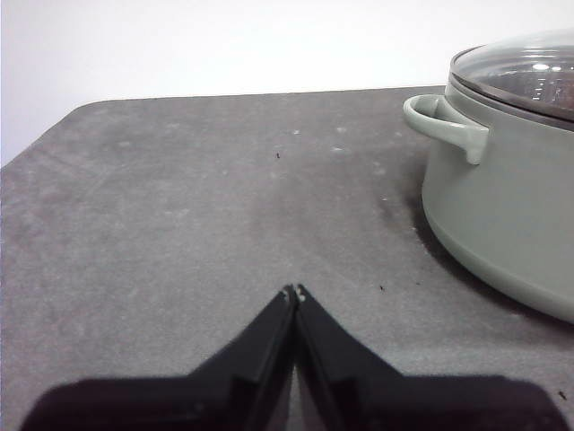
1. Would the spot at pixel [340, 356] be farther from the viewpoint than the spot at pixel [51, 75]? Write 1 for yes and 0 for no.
0
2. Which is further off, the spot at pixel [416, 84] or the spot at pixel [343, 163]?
The spot at pixel [416, 84]
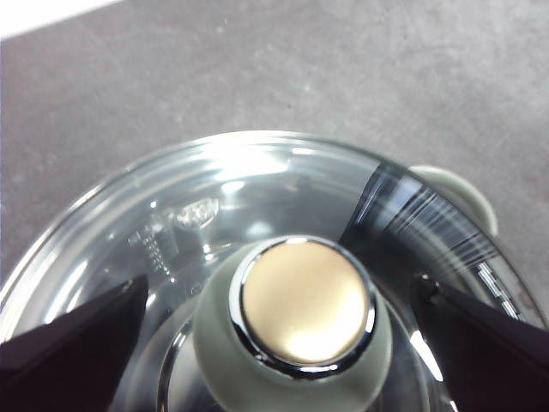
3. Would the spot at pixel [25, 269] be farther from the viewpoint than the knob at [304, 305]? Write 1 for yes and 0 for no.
1
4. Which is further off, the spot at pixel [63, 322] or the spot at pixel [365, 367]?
The spot at pixel [365, 367]
